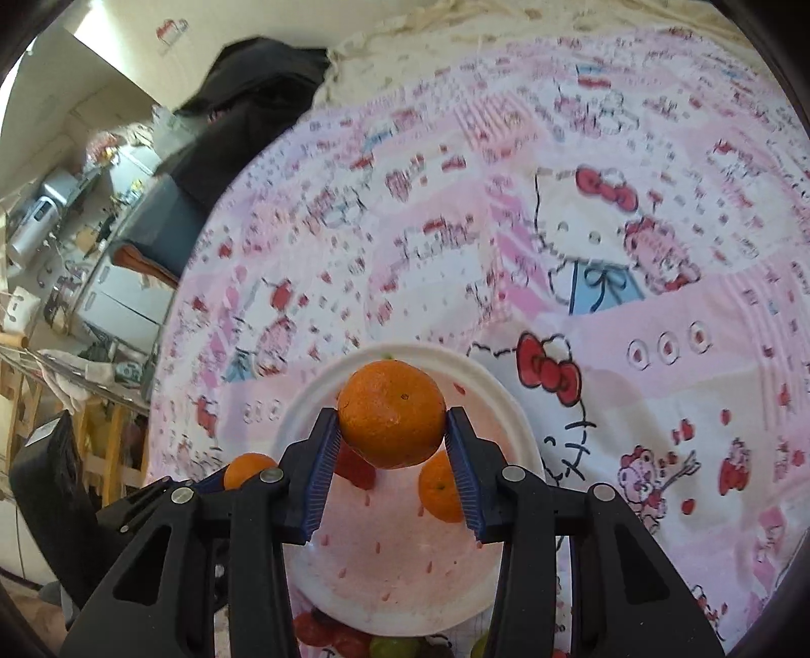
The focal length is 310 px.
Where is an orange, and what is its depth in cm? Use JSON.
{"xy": [392, 410], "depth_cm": 10.7}
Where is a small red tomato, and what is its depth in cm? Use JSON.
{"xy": [350, 464], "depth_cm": 19.4}
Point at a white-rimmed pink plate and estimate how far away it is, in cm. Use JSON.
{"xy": [383, 567], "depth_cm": 16.8}
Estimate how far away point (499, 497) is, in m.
0.068
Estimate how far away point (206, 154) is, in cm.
50.2
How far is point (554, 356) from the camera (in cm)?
15.5
